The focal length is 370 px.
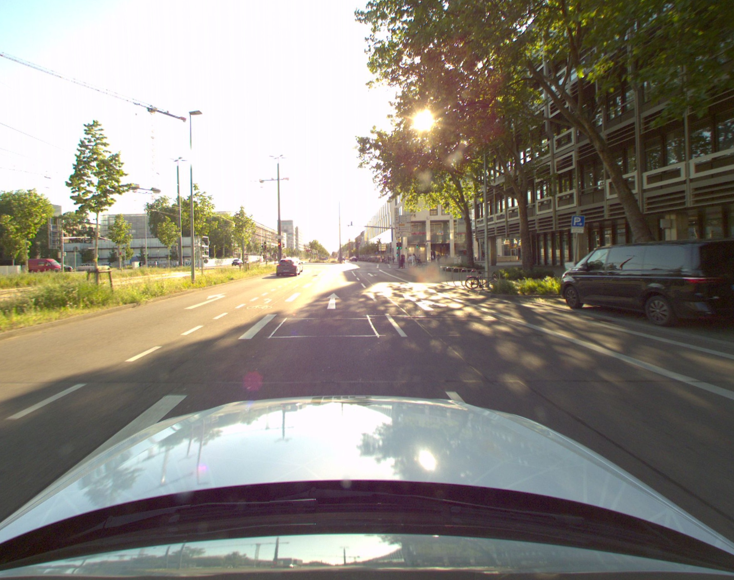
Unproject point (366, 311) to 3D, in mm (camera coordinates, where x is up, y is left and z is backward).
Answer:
(-575, 77, -10667)

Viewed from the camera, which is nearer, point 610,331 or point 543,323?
point 610,331

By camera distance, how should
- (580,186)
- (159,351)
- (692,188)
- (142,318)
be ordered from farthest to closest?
(580,186) > (692,188) > (142,318) > (159,351)

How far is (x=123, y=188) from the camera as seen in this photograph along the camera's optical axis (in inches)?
457

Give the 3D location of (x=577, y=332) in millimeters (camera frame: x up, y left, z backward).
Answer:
(-840, -4289, -8226)

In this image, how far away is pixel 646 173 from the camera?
19.5 m

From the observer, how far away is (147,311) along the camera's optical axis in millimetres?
10448

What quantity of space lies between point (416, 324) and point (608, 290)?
17.9 ft

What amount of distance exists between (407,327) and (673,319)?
577 cm

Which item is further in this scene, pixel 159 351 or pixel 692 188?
pixel 692 188

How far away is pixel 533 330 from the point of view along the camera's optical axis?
8393 millimetres

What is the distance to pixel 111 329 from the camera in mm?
7786

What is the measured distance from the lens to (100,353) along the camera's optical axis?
5.91 metres

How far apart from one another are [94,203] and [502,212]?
107 ft

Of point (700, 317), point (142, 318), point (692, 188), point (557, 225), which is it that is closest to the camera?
point (700, 317)

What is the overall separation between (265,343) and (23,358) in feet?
12.2

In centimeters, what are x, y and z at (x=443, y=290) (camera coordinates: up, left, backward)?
(4, -357, -1838)

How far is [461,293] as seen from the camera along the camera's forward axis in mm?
17028

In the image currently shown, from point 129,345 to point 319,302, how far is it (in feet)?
23.0

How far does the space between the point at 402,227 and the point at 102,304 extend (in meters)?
40.1

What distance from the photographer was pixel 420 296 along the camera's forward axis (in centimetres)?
1538

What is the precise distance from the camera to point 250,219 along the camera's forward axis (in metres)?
31.7

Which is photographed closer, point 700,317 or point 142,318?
point 700,317
